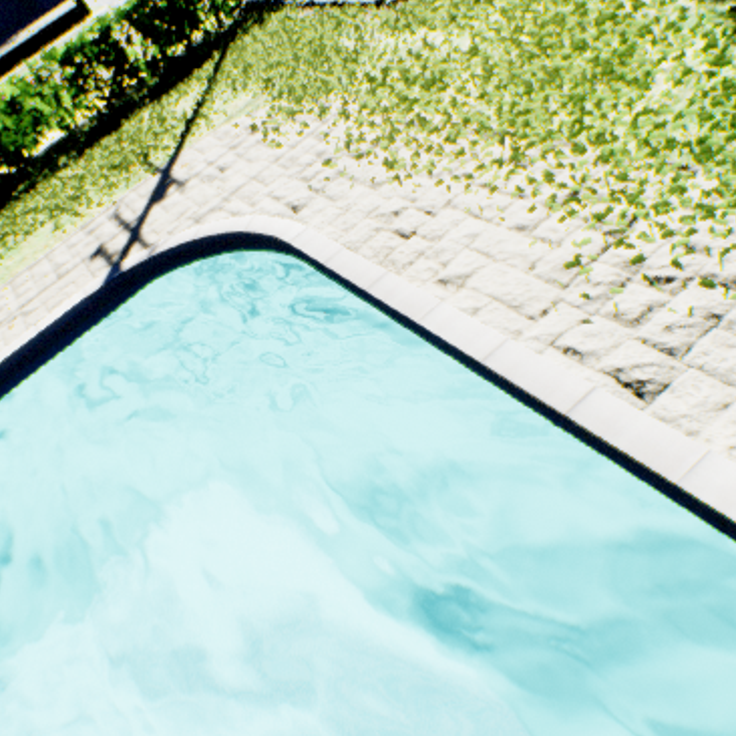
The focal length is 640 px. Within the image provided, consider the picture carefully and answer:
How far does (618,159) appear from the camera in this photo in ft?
20.4

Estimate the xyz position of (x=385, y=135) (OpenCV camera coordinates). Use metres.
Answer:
(0.20, -3.10, 8.48)

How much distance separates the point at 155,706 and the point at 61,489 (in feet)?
13.2

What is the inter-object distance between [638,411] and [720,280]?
4.29ft

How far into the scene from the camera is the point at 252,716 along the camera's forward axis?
6.98 meters

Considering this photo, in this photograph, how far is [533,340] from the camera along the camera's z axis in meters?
5.21

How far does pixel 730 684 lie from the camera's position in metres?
5.60

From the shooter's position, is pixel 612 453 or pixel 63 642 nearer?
pixel 612 453

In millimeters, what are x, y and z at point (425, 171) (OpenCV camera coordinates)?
(640, -2294, 7494)

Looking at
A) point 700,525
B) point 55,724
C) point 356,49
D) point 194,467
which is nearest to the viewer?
point 700,525

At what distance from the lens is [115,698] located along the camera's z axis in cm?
782

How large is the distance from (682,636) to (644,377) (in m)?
2.74

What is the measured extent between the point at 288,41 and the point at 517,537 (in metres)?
10.7

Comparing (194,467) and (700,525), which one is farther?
(194,467)

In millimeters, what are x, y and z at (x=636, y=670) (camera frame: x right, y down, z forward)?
(2276, 2592, 5919)

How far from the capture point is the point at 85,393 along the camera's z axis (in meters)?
9.51

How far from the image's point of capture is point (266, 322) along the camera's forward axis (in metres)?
9.85

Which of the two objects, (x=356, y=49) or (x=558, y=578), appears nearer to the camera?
(x=558, y=578)

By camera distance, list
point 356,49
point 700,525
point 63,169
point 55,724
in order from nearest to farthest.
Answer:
point 700,525
point 55,724
point 356,49
point 63,169

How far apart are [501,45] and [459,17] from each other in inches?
60.6

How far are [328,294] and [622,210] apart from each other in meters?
3.58

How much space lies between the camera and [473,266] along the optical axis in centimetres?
607

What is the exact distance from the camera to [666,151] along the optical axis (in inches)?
240
